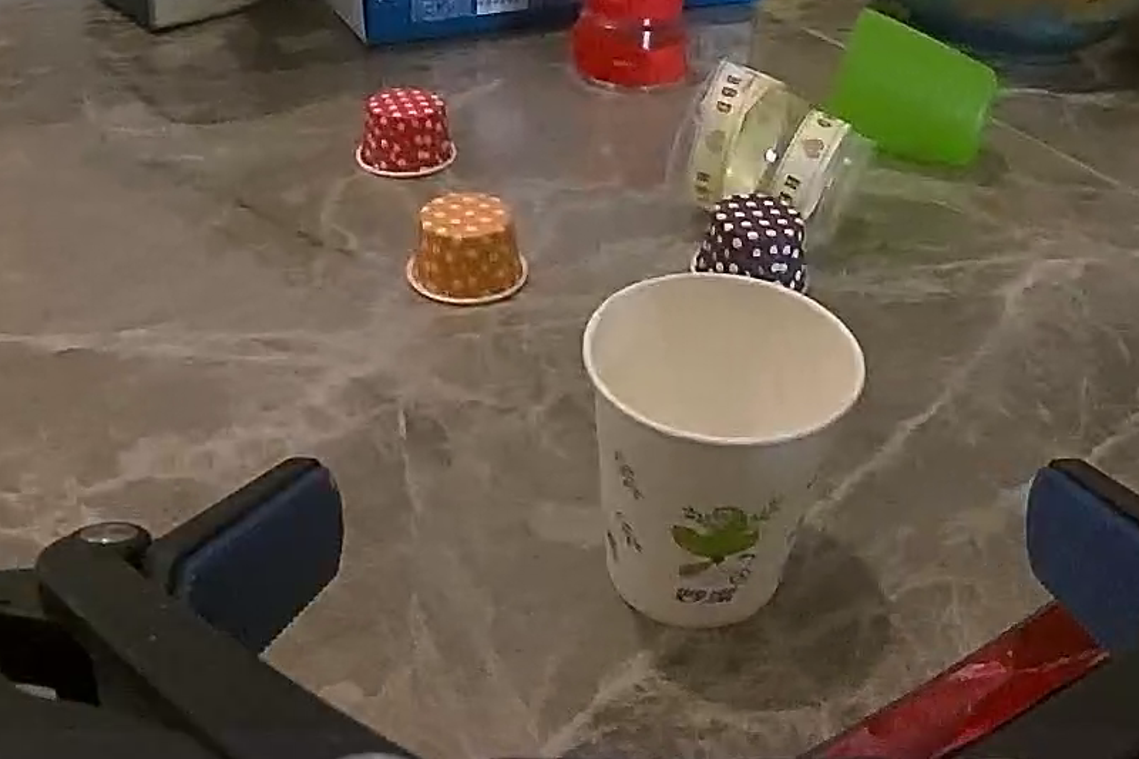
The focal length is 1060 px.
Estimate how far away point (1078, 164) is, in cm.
59.2
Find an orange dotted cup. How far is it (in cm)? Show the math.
Pixel: (464, 252)
Opposite edges: (466, 192), (466, 305)
Size in pixels = 305 − 192 = 113 px
True size ≈ 4.6 cm
Depth = focal length × true size ÷ size in pixels = 1060 × 4.6 ÷ 113 = 43.2 cm
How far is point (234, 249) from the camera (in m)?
0.43
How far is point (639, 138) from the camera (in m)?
0.56
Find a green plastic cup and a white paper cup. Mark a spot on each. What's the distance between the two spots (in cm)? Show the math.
Green plastic cup: at (907, 93), depth ≈ 54.5 cm
White paper cup: at (725, 382), depth ≈ 29.8 cm
Gap across the image ≈ 15.5 cm
Depth gap = 54.5 − 29.8 = 24.7 cm
Distance = √(gap across the image² + depth gap²) = √(15.5² + 24.7²) = 29.2 cm
